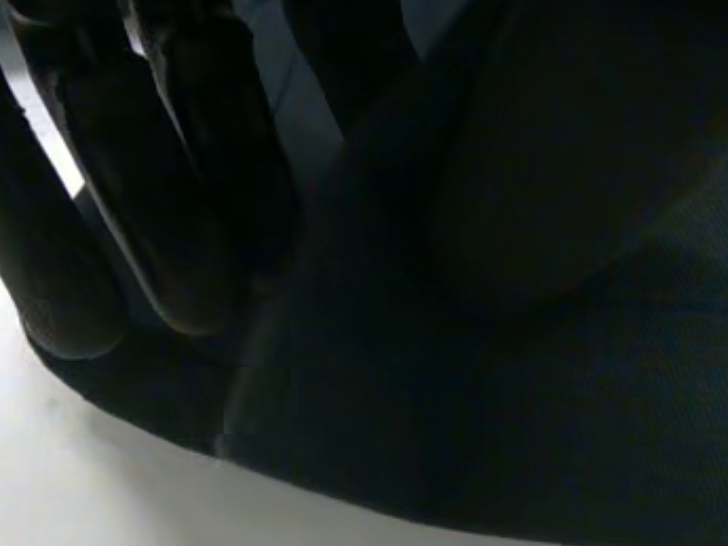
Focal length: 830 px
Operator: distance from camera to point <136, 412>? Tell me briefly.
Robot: The camera sees point <136, 412> at a depth of 18.0 cm.
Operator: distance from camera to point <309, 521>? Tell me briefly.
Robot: The camera sees point <309, 521> at a depth of 15.5 cm.
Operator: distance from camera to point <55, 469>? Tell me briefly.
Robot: The camera sees point <55, 469> at a depth of 18.4 cm.
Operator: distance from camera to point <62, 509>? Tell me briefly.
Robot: The camera sees point <62, 509> at a depth of 17.6 cm.
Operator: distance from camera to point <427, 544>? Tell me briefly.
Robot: The camera sees point <427, 544> at a depth of 14.6 cm.
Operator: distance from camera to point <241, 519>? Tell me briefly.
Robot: The camera sees point <241, 519> at a depth of 15.9 cm.
